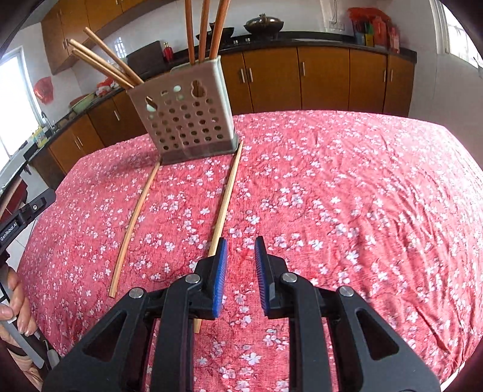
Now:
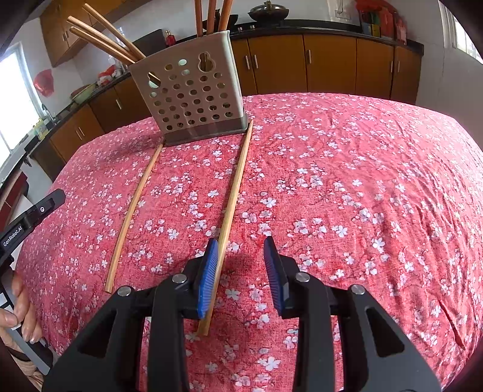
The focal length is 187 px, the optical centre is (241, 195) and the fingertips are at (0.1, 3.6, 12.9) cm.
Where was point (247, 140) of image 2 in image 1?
[236, 161]
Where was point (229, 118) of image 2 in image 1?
[220, 140]
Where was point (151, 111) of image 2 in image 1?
[149, 132]
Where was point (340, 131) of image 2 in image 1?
[324, 149]
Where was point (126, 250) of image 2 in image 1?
[128, 260]
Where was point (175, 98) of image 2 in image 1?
[171, 121]
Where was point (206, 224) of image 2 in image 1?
[198, 238]
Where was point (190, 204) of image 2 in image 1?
[185, 221]
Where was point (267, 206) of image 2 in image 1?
[251, 223]
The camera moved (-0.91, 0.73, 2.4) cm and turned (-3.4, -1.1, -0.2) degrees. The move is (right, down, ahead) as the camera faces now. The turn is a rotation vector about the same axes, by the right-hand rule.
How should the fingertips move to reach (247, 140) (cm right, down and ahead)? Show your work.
Match in image 1: (236, 161)
Lens distortion: small
Without the rotation = (236, 161) rotated by (3.4, 1.1, 0.2) degrees = (240, 149)
Parallax in y = 149 - 140 = 9 px, too small to triangulate
Depth by eye ≈ 22.9 cm
Right of the camera ≈ 0.8 cm
Down from the camera ≈ -7.0 cm
From the fingertips = (right, down, depth) - fingertips = (0.8, -7.0, 22.9) - (0.1, 3.6, 12.9) = (0.7, -10.6, 10.0) cm
Between the fingers? no
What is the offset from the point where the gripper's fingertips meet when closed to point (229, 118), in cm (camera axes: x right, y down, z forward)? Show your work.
Match in image 1: (220, 140)
Lens distortion: too large to triangulate
Depth by eye ≈ 23.8 cm
Right of the camera ≈ -1.6 cm
Down from the camera ≈ -10.4 cm
From the fingertips = (right, down, depth) - fingertips = (-1.6, -10.4, 23.8) - (0.1, 3.6, 12.9) = (-1.7, -14.0, 10.9) cm
Between the fingers? no
